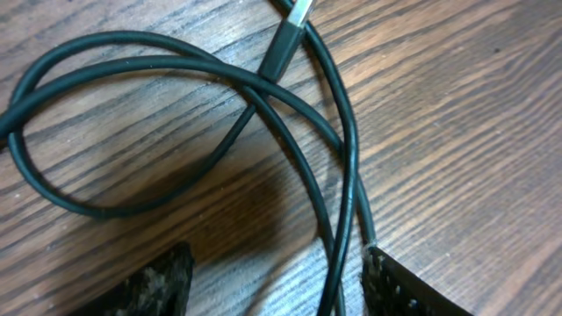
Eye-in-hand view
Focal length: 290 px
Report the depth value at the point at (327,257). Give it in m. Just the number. 0.114
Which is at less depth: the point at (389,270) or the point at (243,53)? point at (389,270)
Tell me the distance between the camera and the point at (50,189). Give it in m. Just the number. 0.090
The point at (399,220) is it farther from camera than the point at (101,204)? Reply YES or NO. YES
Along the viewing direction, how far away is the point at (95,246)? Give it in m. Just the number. 0.095
